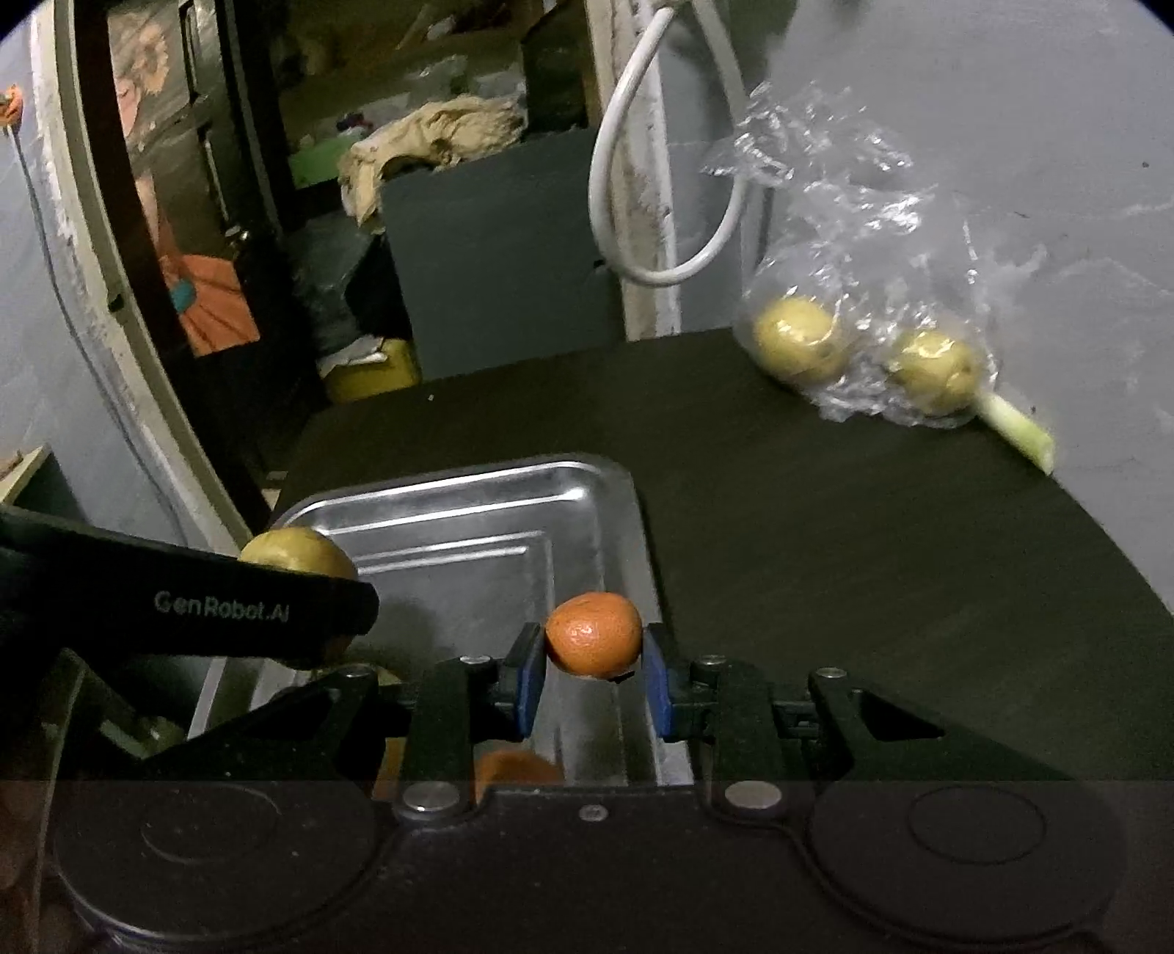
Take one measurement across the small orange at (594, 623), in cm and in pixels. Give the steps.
Real span ~ 2.5 cm
Edge pixels: (591, 678), (596, 591)
Apparent span = sqrt((596 - 591)**2 + (678 - 591)**2) = 87 px
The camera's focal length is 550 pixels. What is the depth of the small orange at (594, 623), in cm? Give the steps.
Depth = focal length * real span / apparent span = 550 * 2.5 / 87 = 15.8 cm
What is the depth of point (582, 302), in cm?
107.4
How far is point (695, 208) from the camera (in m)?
0.602
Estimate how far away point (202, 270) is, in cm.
114.9
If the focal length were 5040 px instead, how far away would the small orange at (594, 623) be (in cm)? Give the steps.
Depth = focal length * real span / apparent span = 5040 * 2.5 / 87 = 144.8 cm
